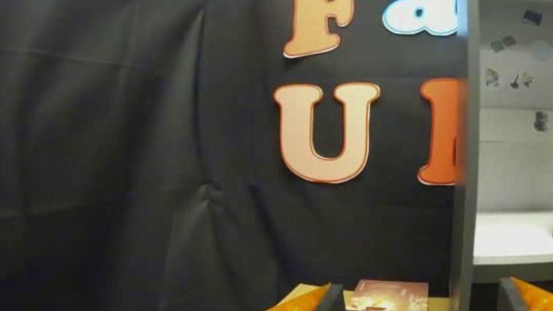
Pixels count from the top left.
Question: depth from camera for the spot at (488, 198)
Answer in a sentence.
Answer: The depth of the spot at (488, 198) is 56 cm.

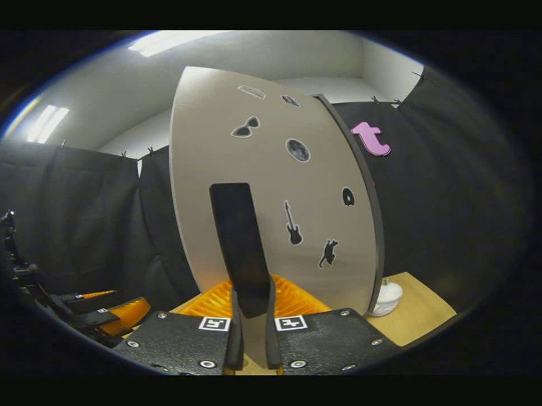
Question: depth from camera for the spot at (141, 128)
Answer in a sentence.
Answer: The depth of the spot at (141, 128) is 142 cm.

